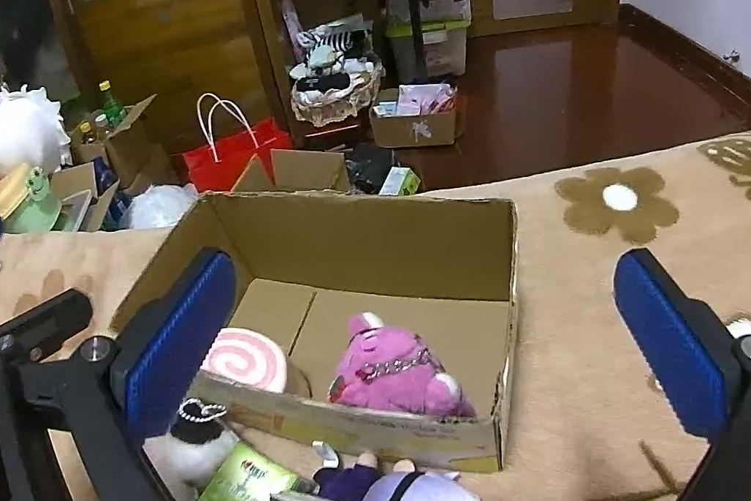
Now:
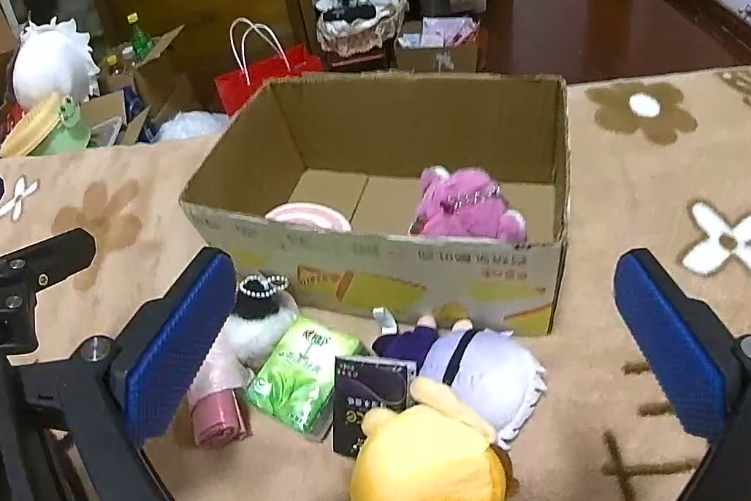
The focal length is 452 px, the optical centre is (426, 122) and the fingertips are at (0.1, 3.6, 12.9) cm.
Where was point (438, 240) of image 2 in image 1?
[356, 411]
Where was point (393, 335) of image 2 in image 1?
[333, 469]
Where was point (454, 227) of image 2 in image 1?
[373, 397]
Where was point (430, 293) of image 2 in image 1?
[364, 440]
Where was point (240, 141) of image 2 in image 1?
[180, 250]
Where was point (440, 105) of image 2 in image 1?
[381, 227]
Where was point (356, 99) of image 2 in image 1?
[295, 216]
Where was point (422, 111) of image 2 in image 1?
[363, 232]
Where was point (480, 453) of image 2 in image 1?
out of view
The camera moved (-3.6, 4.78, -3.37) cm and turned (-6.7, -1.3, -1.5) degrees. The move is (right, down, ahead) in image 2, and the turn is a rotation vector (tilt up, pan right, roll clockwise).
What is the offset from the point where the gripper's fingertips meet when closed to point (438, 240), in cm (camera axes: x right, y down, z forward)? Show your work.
Match in image 1: (356, 411)
Lens distortion: too large to triangulate
Depth by eye ≈ 21.5 cm
Right of the camera ≈ 0.6 cm
Down from the camera ≈ 5.8 cm
Offset = (right, down, depth) − fingertips = (0.6, 5.8, 21.5) − (0.1, 3.6, 12.9) = (0.5, 2.2, 8.6) cm
Would closing now pinch that exact spot? no
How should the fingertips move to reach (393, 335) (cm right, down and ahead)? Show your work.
Match in image 1: (333, 469)
Lens distortion: too large to triangulate
Depth by eye ≈ 27.0 cm
Right of the camera ≈ -2.1 cm
Down from the camera ≈ 13.8 cm
Offset = (right, down, depth) − fingertips = (-2.1, 13.8, 27.0) − (0.1, 3.6, 12.9) = (-2.2, 10.2, 14.1) cm
Would closing now pinch that exact spot? no
